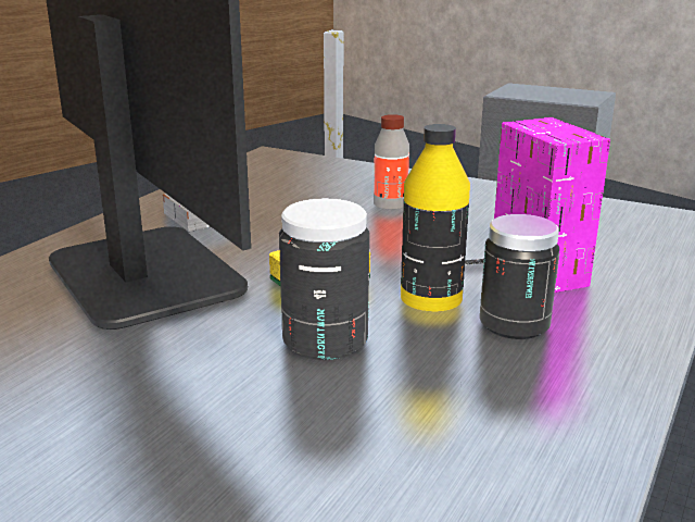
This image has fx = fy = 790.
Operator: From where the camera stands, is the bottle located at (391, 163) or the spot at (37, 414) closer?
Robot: spot at (37, 414)
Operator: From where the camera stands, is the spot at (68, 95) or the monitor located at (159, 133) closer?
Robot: monitor located at (159, 133)
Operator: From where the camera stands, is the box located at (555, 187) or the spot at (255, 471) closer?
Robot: spot at (255, 471)
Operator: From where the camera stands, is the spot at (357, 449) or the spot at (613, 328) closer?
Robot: spot at (357, 449)
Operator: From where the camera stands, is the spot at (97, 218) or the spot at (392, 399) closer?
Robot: spot at (392, 399)
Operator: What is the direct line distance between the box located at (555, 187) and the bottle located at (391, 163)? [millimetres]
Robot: 307
